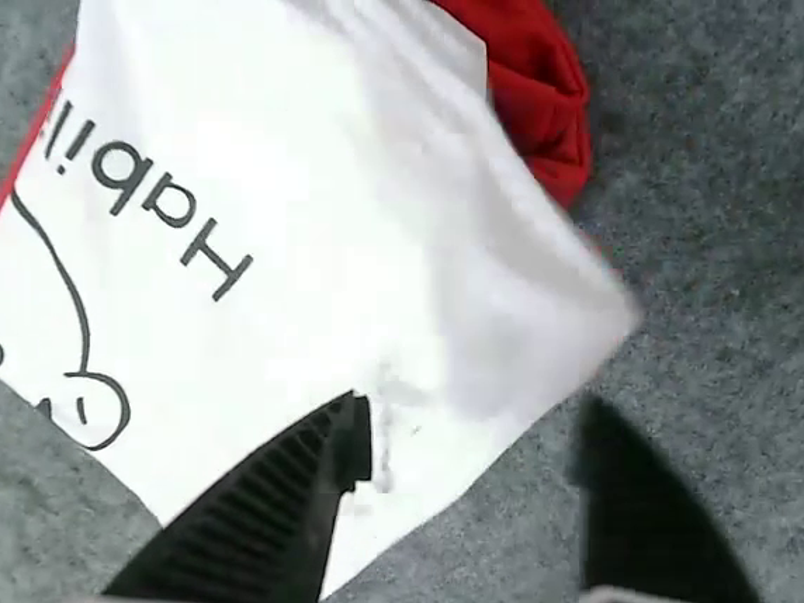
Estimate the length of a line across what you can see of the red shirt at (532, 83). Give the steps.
Actual span ≈ 2.3 cm
Edges: (495, 105), (577, 58)
Span in the image = √((577 − 495)² + (105 − 58)²) = 95 px
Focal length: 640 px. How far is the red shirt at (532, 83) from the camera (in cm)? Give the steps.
Depth = focal length × actual span / span in the image = 640 × 2.3 / 95 = 15.5 cm
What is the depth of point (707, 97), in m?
0.182
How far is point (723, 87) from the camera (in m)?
0.181
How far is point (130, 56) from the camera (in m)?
0.166
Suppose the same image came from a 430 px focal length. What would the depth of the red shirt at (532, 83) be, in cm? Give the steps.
Depth = focal length × actual span / span in the image = 430 × 2.3 / 95 = 10.4 cm
